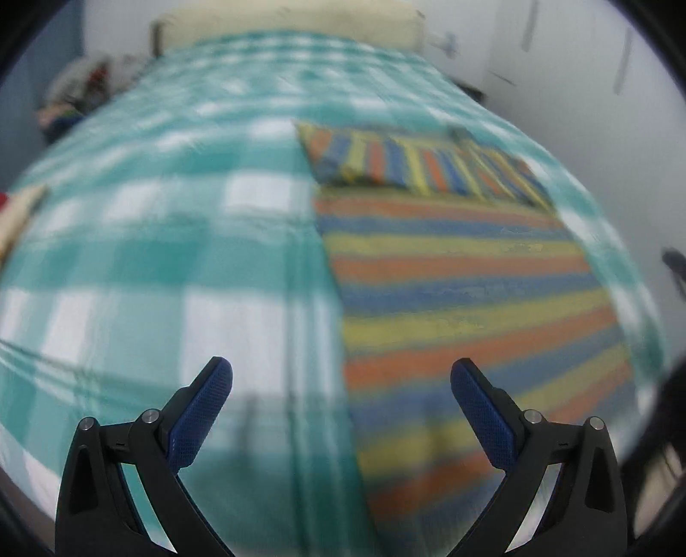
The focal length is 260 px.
1. What's the range from the camera to the spot at pixel 398,321? (in meters)
0.175 m.
2. Estimate the camera's range to the spot at pixel 266,138. (in meters)
0.320 m.
3. the spot at pixel 355,125 vs the spot at pixel 131,223, which is further away
The spot at pixel 355,125.
